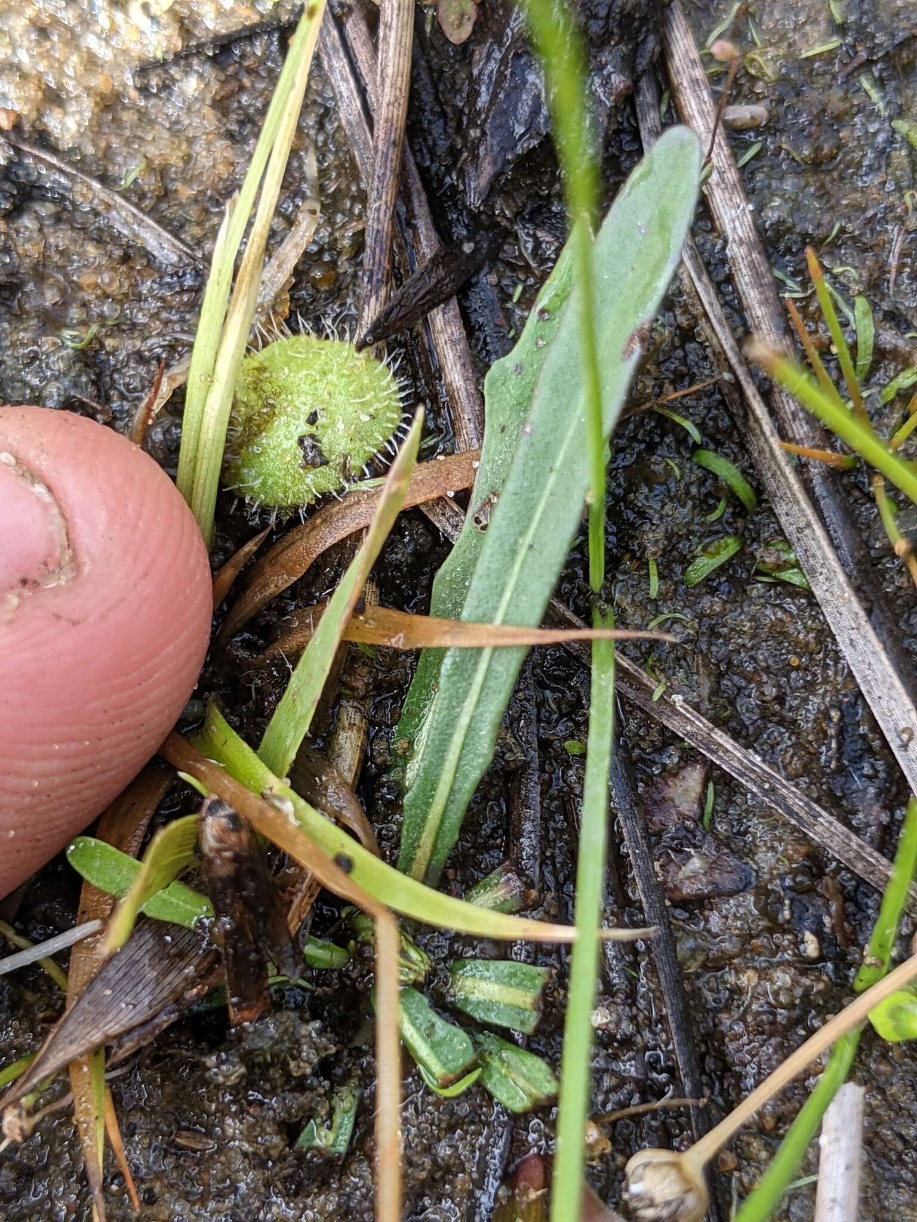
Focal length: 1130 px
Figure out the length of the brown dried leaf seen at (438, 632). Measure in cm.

about 1.4 cm

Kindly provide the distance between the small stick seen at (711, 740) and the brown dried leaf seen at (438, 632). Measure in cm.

about 1.1 cm

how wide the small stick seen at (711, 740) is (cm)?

about 0.1 cm

